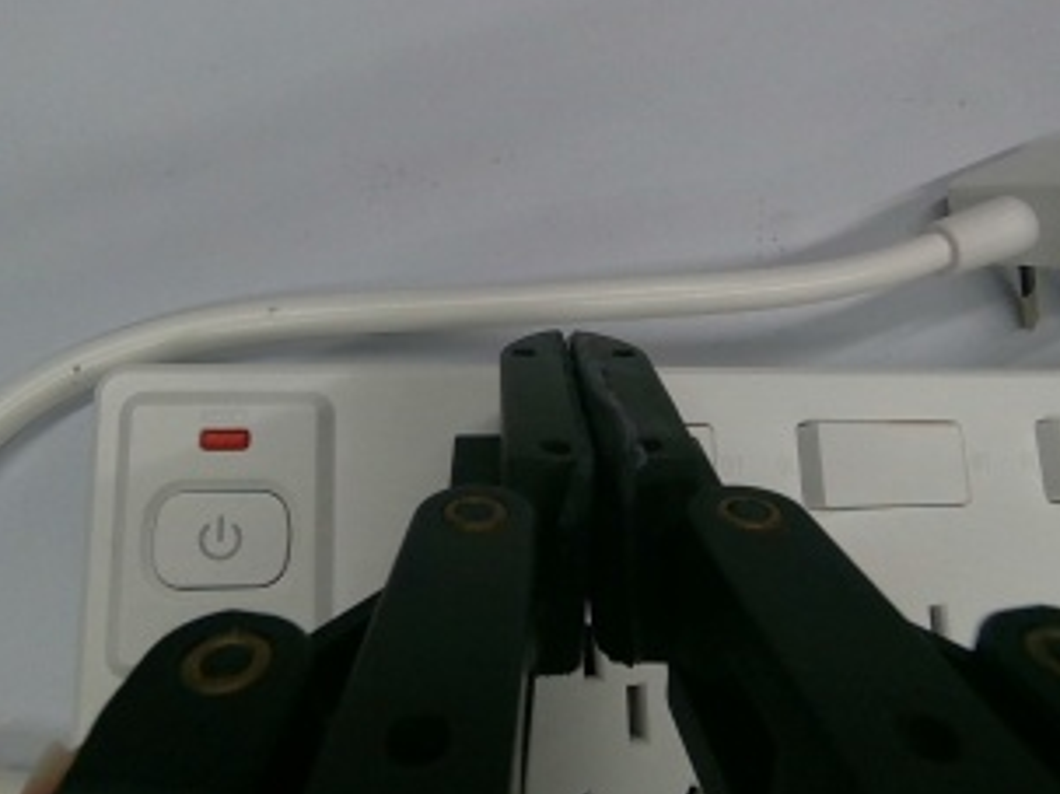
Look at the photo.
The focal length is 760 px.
To keep the power button at pixel <222, 533> in view, which half of the photo should you cover, the left or right?
=> right
If the wrist turned the camera toward the power button at pixel <222, 533>, would it be turning right or left?
=> left
